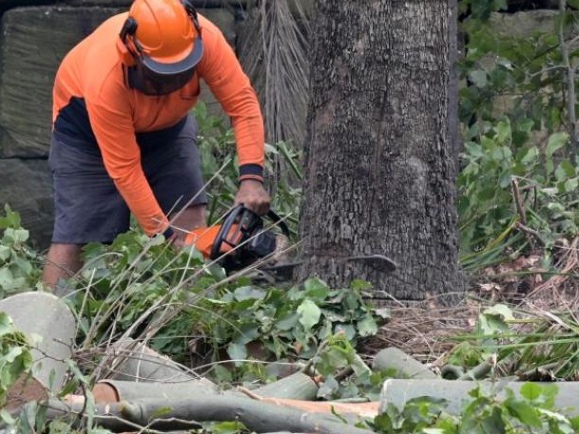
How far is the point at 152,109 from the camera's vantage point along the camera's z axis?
41.7 feet

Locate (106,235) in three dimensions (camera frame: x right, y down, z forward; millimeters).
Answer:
(-908, 90, 13528)

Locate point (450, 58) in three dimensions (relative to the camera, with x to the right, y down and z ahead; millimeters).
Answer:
(724, -715, 12293)

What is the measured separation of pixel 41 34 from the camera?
16723 millimetres

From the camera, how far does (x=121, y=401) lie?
8.36m

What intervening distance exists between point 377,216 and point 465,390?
2675 mm

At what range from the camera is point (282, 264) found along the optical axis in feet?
38.8

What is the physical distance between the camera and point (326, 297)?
423 inches

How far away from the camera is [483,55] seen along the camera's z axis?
15.6m

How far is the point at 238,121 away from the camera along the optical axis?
511 inches

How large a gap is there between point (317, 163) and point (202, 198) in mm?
2097

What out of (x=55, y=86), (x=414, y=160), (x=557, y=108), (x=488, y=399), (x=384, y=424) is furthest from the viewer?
(x=557, y=108)

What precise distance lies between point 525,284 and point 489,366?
237 centimetres

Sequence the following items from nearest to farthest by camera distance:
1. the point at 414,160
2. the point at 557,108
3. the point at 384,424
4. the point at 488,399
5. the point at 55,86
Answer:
the point at 488,399
the point at 384,424
the point at 414,160
the point at 55,86
the point at 557,108

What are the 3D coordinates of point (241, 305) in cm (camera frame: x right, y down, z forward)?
(-18, 34, 1050)

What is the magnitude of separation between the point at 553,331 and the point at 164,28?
2.97 meters

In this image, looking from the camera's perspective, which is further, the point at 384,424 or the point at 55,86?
the point at 55,86

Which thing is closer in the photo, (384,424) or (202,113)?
(384,424)

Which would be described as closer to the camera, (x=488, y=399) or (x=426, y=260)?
(x=488, y=399)

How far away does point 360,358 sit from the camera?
10.2 m

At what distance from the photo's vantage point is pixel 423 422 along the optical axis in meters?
6.76

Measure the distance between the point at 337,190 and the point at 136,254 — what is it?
0.89 meters

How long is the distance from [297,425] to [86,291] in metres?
2.26
